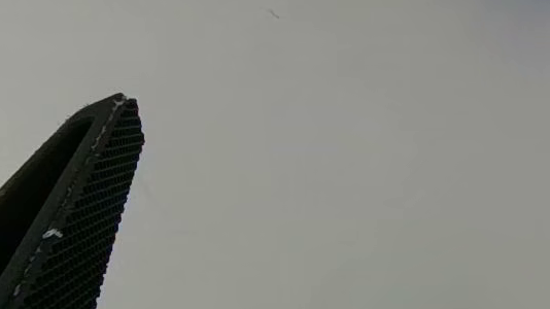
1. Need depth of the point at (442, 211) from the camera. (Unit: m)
0.299 m
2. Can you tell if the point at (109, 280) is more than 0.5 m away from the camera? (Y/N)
N
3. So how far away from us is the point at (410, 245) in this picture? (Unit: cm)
28.3 cm
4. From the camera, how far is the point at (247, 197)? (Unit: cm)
30.0 cm
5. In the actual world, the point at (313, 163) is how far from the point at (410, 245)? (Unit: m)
0.064 m
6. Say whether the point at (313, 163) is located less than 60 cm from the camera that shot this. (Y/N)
Y
